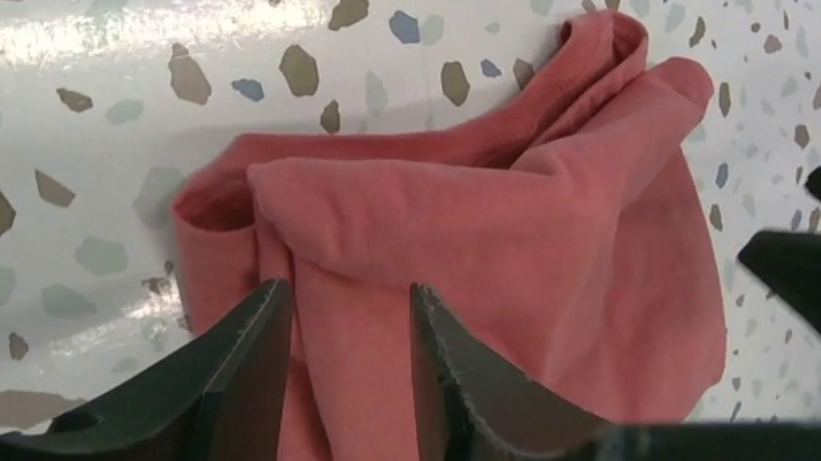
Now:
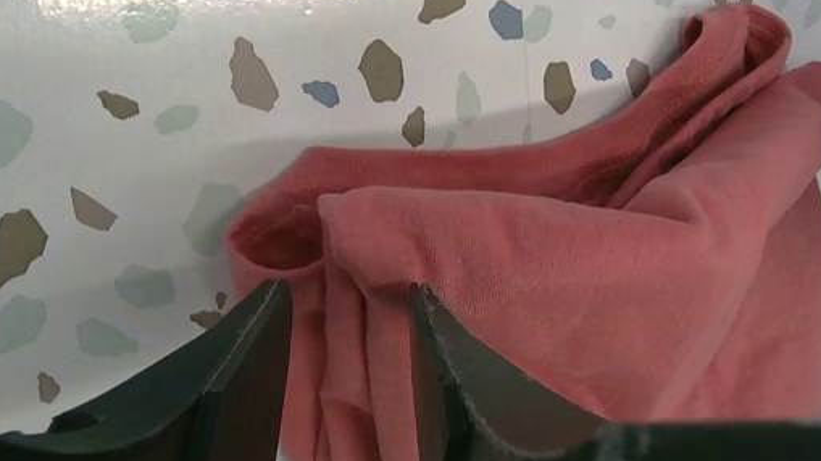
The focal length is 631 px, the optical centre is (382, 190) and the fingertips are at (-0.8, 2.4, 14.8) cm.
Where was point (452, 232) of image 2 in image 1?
[357, 190]
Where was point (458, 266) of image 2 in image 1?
[364, 217]
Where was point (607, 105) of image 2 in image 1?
[498, 98]
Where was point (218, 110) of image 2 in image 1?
[160, 104]
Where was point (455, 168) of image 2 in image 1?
[367, 151]
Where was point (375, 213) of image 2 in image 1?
[294, 178]
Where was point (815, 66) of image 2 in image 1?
[673, 61]
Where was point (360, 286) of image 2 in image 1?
[287, 242]
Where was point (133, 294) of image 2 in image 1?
[91, 262]
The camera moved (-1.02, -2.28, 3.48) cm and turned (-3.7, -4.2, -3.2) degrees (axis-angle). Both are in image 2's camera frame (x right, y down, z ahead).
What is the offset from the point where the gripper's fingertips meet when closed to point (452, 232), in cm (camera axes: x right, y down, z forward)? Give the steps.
Same point in image 1: (357, 190)
Lens distortion: small
Without the rotation = (357, 190) rotated by (3.7, 4.2, 3.2) degrees = (404, 149)
Disparity in y = 149 - 232 = -83 px
Pixels from centre = 149 - 190 = -41 px
Depth = (focal length * move down - pixels from centre * move ahead) / disparity = (631 * (-2.28) - (-41) * 3.48) / (-83) = (-1438.68 - (-142.68)) / (-83) = -1296 / (-83) = 15.6 cm
Right of the camera = (x - centre x) * depth / focal length = (452 - 382) * 15.6 / 631 = 1.7 cm
Down from the camera = (y - centre y) * depth / focal length = (232 - 190) * 15.6 / 631 = 1.0 cm
Offset = (right, down, depth) - fingertips = (1.7, 1.0, 15.6) - (-0.8, 2.4, 14.8) = (2.5, -1.4, 0.8) cm
Would closing now pinch that exact spot? no
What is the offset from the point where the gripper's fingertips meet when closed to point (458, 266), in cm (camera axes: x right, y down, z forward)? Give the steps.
Same point in image 1: (364, 217)
Lens distortion: small
Without the rotation = (364, 217) rotated by (3.7, 4.2, 3.2) degrees = (410, 176)
Disparity in y = 176 - 266 = -90 px
Pixels from centre = 176 - 190 = -14 px
Depth = (focal length * move down - pixels from centre * move ahead) / disparity = (631 * (-2.28) - (-14) * 3.48) / (-90) = (-1438.68 - (-48.72)) / (-90) = -1389.96 / (-90) = 15.4 cm
Right of the camera = (x - centre x) * depth / focal length = (458 - 382) * 15.4 / 631 = 1.9 cm
Down from the camera = (y - centre y) * depth / focal length = (266 - 190) * 15.4 / 631 = 1.9 cm
Offset = (right, down, depth) - fingertips = (1.9, 1.9, 15.4) - (-0.8, 2.4, 14.8) = (2.7, -0.5, 0.6) cm
Would closing now pinch that exact spot? maybe
